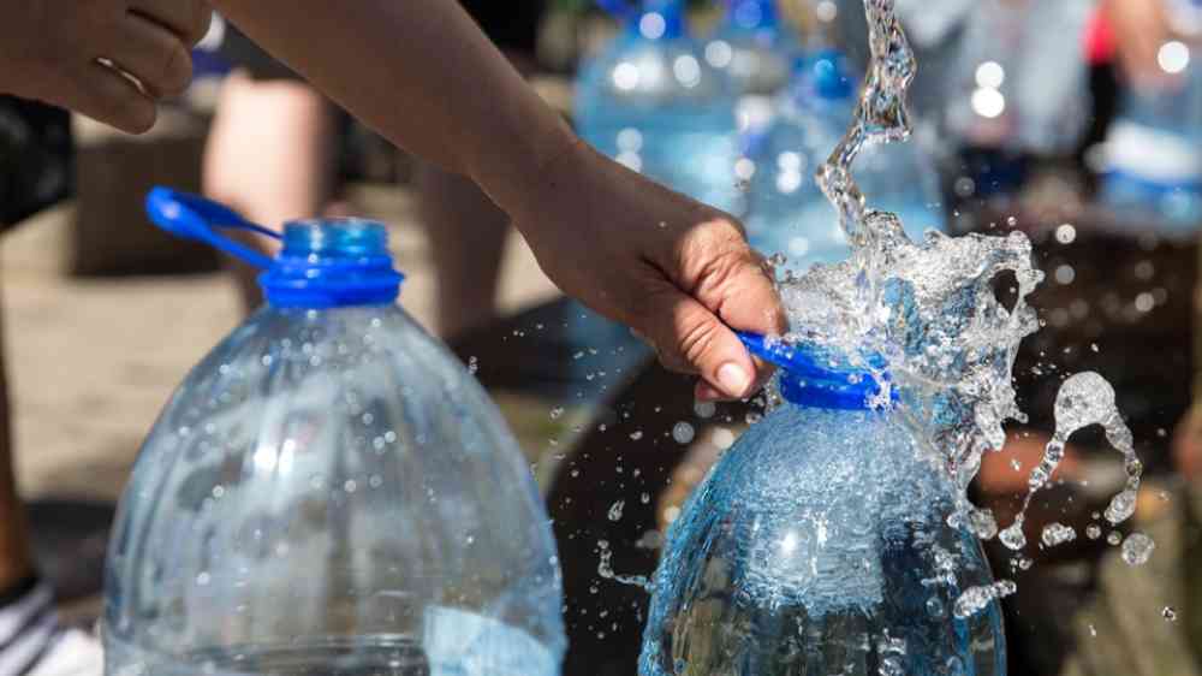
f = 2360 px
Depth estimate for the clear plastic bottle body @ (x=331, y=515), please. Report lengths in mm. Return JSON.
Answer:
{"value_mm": 973}
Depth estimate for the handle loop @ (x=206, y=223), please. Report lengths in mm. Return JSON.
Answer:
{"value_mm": 872}
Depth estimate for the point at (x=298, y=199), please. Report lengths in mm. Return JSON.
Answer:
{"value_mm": 1332}
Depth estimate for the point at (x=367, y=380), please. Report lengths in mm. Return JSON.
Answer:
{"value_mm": 965}
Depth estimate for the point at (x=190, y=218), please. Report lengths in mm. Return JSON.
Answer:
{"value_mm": 863}
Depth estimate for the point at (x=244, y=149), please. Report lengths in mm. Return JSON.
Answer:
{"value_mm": 1336}
